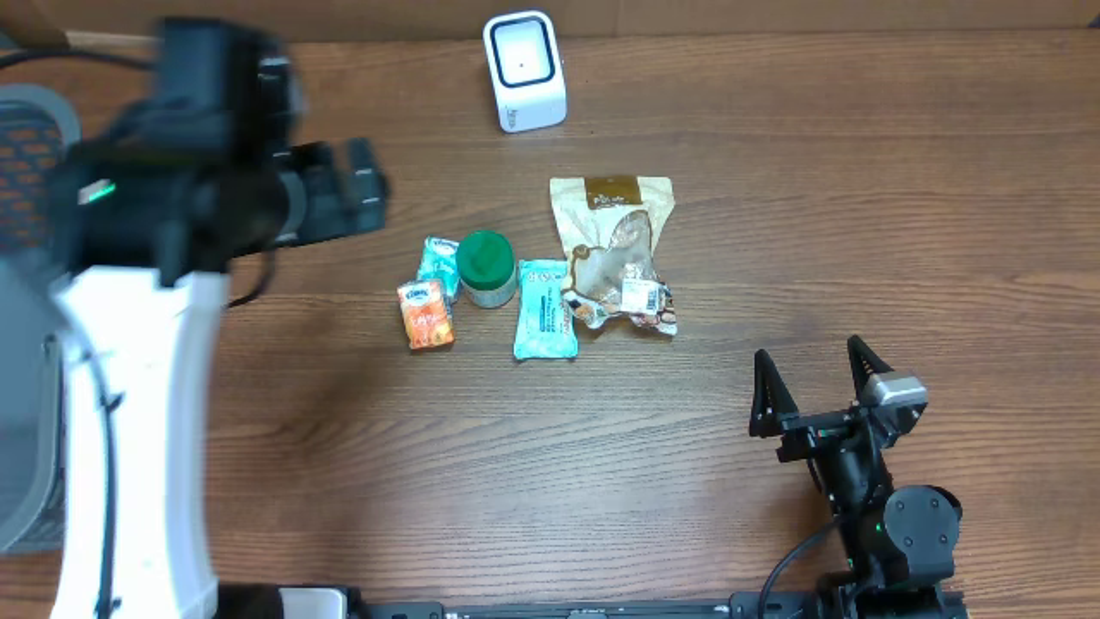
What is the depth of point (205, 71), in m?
0.423
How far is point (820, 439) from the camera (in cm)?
67.7
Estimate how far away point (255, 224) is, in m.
0.431
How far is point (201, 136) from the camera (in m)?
0.427
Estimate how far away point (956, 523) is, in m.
0.589
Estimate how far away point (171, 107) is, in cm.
42.6
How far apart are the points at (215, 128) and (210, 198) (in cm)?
6.5
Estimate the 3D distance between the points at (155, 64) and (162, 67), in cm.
0.4
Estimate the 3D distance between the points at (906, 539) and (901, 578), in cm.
3.4
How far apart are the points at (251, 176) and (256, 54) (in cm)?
8.2
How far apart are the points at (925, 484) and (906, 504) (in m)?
0.023
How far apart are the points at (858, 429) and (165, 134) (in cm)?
58.0
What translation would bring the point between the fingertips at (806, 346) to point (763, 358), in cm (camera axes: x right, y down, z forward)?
-4.7, 1.0, -2.2
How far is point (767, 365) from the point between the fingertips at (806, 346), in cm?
5.6
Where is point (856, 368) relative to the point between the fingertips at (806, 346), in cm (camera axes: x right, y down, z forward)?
5.1, 2.2, 0.9
